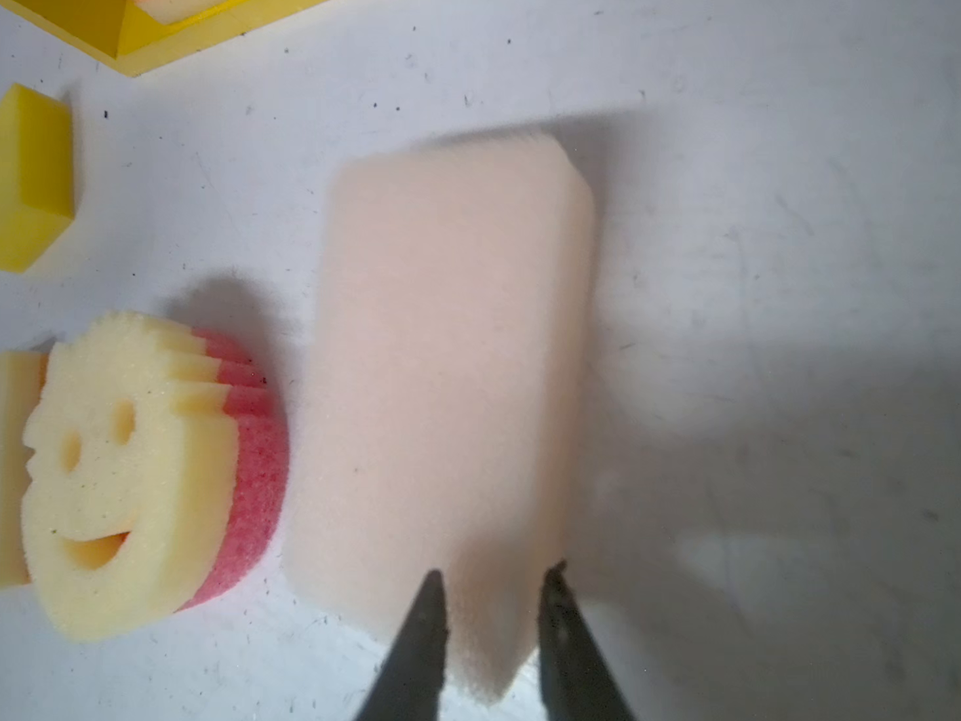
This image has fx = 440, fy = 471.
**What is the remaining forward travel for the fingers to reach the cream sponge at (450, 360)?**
3.1 centimeters

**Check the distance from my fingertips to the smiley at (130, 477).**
12.3 centimeters

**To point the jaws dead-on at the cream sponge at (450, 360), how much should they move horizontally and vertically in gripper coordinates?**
left: 0.9 centimeters, up: 3.6 centimeters

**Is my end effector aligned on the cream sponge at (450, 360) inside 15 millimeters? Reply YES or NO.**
NO

